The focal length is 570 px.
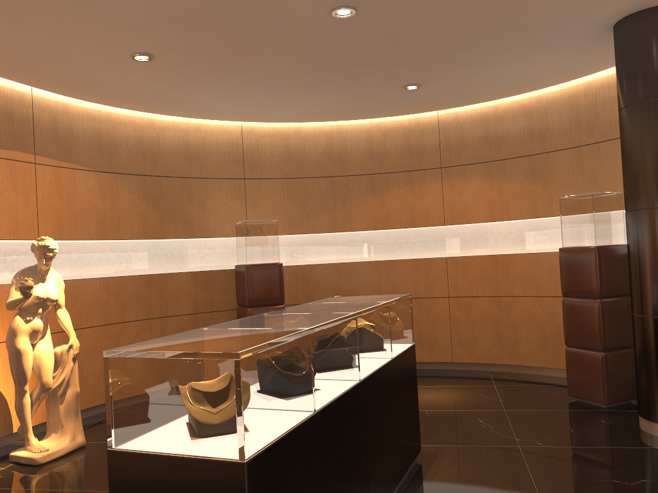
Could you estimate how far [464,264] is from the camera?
719cm

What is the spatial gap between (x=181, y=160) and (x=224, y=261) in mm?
1353

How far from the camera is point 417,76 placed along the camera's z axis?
578 cm

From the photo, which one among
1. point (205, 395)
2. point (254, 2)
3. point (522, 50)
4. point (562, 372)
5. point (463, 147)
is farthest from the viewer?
point (463, 147)

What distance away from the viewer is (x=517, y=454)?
4.21 meters

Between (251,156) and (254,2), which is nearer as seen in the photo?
(254,2)

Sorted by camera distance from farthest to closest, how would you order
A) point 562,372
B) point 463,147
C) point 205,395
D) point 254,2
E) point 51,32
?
point 463,147 → point 562,372 → point 51,32 → point 254,2 → point 205,395

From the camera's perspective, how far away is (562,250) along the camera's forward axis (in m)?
5.58

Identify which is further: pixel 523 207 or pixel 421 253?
pixel 421 253

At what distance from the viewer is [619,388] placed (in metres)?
5.25

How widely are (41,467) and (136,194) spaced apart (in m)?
3.10

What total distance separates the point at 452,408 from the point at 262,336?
369 centimetres

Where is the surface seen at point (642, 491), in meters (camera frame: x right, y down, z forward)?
(1.91, 1.49, 3.47)

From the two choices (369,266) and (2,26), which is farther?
(369,266)

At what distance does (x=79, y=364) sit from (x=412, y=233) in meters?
4.22

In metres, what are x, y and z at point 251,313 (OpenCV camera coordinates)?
(-0.87, 0.76, 6.42)

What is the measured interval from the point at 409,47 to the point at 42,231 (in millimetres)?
3879

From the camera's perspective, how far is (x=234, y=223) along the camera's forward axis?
23.8 feet

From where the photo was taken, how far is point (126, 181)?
21.1ft

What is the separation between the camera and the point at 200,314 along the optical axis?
6974 mm

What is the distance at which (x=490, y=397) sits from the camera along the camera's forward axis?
587 cm

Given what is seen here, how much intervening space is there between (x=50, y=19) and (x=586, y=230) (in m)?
4.81

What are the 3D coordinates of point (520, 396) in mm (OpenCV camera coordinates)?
(1956, 1536, 5832)
